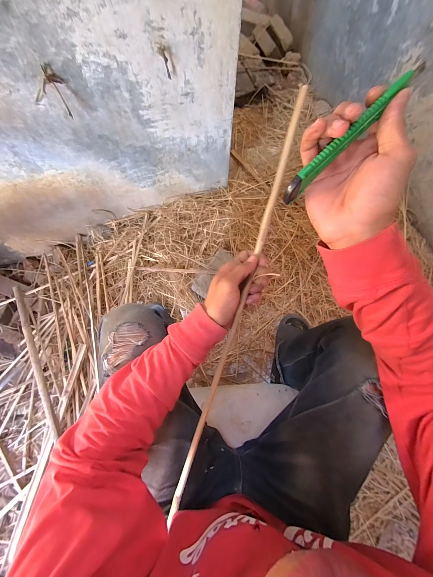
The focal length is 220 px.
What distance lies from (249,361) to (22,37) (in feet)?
3.186

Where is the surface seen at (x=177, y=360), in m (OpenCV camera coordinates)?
(-0.054, 0.099, 0.307)

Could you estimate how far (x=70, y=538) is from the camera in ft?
0.702

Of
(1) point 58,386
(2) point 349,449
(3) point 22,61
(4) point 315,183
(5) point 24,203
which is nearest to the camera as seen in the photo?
(4) point 315,183

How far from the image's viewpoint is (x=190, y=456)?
360mm

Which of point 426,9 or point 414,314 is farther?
point 426,9

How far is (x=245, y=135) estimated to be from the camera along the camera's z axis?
115.6 centimetres

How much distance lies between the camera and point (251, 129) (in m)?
1.177

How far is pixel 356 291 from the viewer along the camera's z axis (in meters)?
0.251

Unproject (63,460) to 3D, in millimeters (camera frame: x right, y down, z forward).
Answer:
(-189, 213, 275)

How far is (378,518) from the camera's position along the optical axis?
0.691 metres

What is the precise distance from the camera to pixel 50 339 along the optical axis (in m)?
0.840

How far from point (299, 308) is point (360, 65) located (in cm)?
109.6

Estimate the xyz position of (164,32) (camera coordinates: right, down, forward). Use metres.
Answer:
(-0.109, -0.540, 0.470)

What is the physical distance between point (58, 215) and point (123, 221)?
0.224m

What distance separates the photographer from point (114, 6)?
0.415 metres

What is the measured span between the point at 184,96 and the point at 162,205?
16.01 inches

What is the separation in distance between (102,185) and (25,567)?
2.743 feet

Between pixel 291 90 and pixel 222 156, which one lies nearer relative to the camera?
pixel 222 156

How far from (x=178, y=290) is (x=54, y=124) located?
1.899ft

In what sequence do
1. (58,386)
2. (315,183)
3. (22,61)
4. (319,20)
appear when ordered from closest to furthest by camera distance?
1. (315,183)
2. (22,61)
3. (58,386)
4. (319,20)

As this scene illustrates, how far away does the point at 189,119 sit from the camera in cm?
65.6

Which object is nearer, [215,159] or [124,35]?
[124,35]
